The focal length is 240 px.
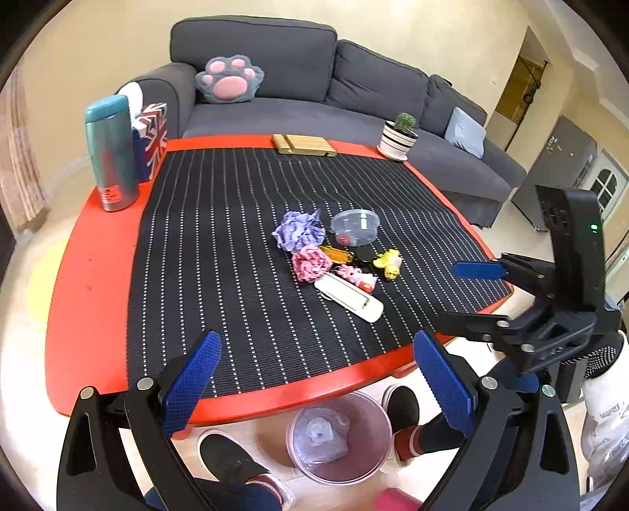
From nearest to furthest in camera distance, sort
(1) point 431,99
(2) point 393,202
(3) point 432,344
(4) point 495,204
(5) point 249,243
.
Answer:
(3) point 432,344 < (5) point 249,243 < (2) point 393,202 < (1) point 431,99 < (4) point 495,204

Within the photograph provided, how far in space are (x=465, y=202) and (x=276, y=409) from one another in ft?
5.043

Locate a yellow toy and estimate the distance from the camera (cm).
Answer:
(388, 262), 28.0 cm

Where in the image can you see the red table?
(91, 275)

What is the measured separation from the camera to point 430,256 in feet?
1.137

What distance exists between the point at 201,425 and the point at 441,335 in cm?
26.6

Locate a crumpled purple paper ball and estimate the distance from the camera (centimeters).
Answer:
(300, 229), 26.1 centimeters

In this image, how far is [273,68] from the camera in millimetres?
806

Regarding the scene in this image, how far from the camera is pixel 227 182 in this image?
1.118ft

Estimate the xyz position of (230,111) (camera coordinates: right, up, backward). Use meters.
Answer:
(-0.307, 0.544, -0.687)

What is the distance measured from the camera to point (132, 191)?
258mm

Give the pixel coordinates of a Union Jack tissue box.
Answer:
[151,140]

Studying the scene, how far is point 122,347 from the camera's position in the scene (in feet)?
0.514

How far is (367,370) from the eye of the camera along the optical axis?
0.683ft

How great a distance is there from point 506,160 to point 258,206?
1.926 m

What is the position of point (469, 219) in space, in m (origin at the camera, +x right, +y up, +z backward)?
(1.062, 0.322, -1.425)

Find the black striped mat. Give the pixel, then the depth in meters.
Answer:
[220,252], 0.254 meters

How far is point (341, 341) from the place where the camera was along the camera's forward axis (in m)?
0.221

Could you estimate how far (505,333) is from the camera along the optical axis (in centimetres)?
10.7

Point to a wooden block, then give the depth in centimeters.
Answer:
[304, 144], 46.7 centimeters

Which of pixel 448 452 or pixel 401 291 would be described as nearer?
pixel 401 291

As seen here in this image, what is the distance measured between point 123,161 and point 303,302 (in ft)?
0.979

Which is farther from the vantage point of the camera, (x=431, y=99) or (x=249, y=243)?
(x=431, y=99)
